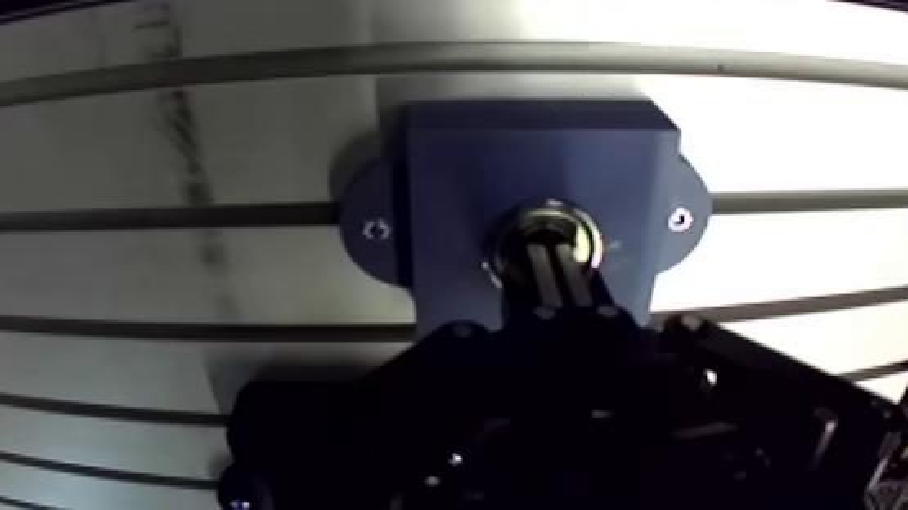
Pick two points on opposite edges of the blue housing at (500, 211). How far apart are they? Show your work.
Actual size ≈ 11.9 cm
Edges: (339, 225), (711, 195)
Size in pixels = √((711 − 339)² + (225 − 195)²) = 373 px
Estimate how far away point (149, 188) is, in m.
0.193
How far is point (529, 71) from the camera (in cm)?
17.9
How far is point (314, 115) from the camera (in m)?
0.183
